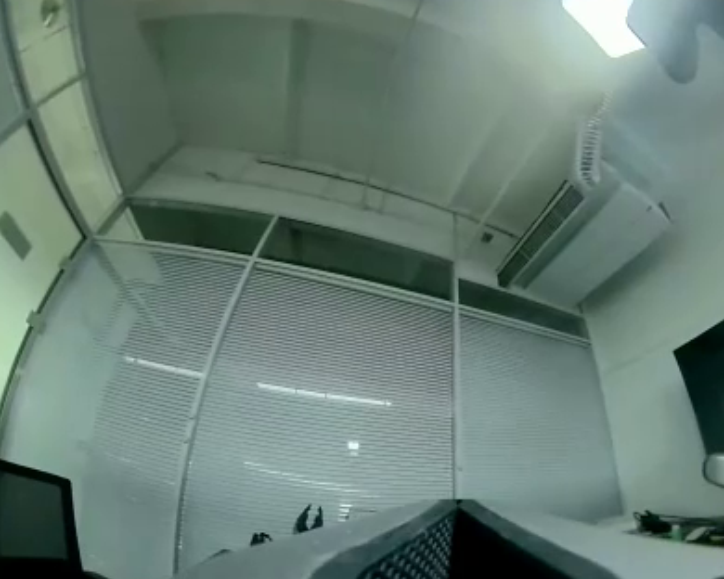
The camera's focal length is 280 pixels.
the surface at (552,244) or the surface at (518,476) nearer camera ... surface at (518,476)
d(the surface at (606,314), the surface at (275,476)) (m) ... 2.61
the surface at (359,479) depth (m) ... 1.13
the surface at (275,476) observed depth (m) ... 1.11
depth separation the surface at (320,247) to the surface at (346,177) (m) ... 0.50
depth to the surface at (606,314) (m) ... 1.77
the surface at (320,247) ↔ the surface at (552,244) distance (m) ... 1.60
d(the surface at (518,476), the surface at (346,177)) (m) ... 2.60
